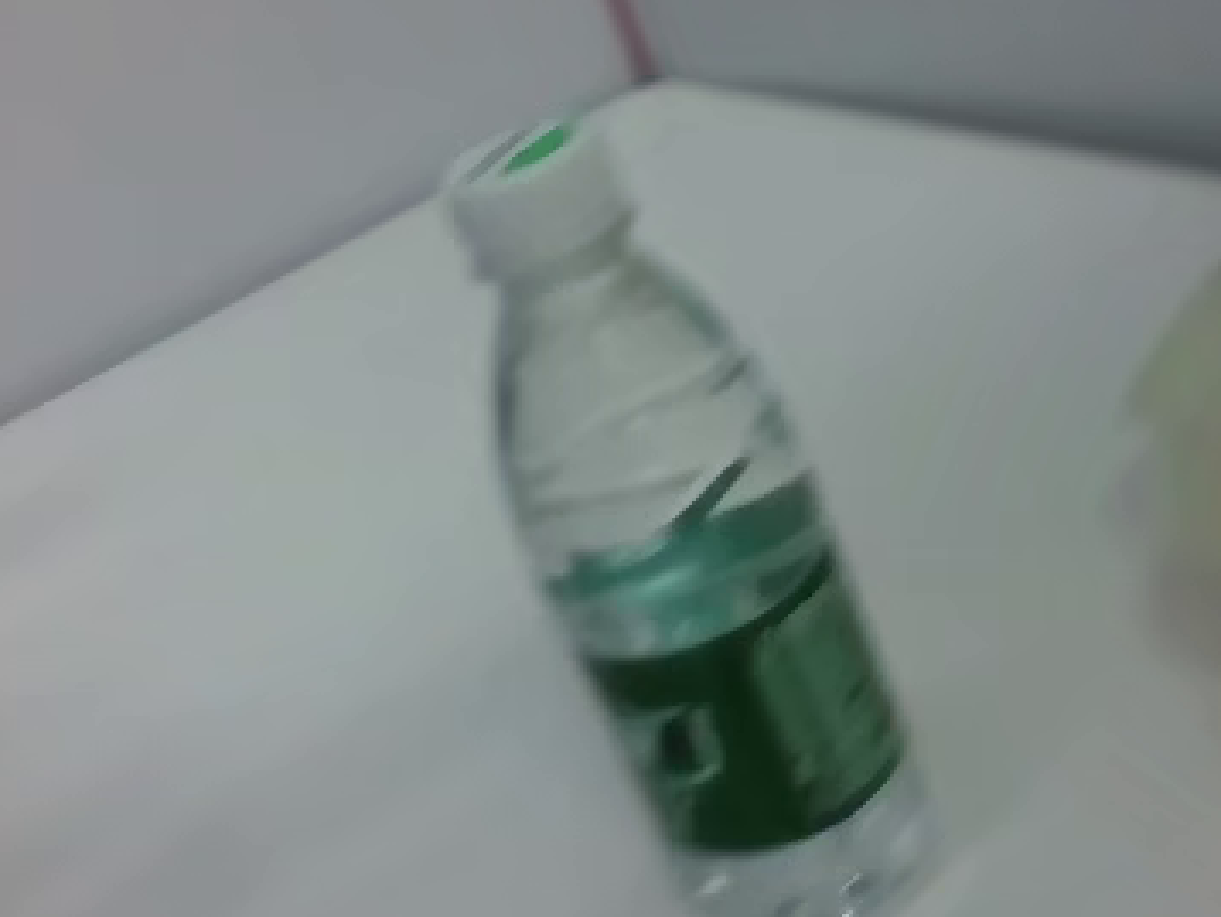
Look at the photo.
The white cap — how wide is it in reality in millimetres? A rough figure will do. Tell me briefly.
Just about 30 mm.
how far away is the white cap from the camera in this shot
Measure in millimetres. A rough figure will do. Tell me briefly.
Approximately 369 mm.
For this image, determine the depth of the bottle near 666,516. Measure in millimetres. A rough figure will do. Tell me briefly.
387 mm or so.
